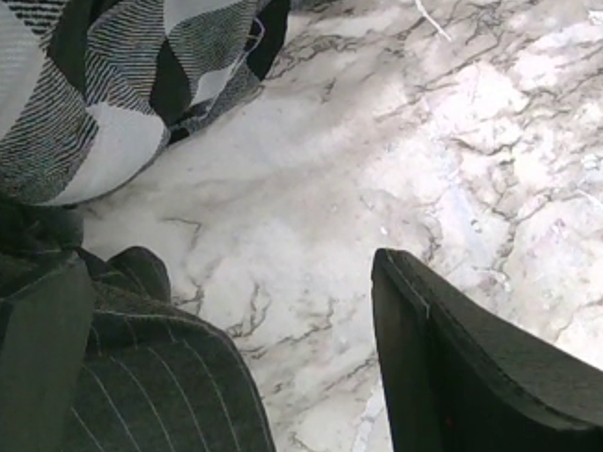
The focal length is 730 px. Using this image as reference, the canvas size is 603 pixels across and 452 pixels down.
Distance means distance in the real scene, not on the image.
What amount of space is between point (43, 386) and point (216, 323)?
0.631ft

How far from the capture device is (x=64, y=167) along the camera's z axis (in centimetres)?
12.9

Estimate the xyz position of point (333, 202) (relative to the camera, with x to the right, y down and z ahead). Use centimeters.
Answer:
(1.3, -1.0, 31.6)

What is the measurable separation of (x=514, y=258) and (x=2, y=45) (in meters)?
0.27

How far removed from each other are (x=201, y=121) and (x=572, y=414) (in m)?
0.25

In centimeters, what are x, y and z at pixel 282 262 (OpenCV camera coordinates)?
(-0.8, 1.5, 31.2)

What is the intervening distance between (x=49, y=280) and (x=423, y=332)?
0.202ft

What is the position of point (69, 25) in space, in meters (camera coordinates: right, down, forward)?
(-0.034, -0.030, 0.104)

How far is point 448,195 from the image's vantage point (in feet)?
1.06

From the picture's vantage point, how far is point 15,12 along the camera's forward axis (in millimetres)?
87

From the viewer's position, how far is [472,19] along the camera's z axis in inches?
12.97

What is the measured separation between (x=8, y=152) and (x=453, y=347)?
7.0 centimetres

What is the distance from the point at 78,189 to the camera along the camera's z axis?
0.479ft

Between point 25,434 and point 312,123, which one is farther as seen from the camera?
point 312,123

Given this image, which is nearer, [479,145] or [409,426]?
[409,426]

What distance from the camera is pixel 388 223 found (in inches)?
12.52

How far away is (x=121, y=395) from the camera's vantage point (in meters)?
0.25

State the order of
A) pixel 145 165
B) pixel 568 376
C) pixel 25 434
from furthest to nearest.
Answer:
1. pixel 145 165
2. pixel 25 434
3. pixel 568 376

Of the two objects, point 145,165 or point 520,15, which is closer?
point 145,165

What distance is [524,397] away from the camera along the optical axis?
0.252 ft

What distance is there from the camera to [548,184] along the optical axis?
32.7 centimetres

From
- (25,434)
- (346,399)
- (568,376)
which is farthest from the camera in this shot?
(346,399)

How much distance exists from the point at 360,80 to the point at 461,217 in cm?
7.5
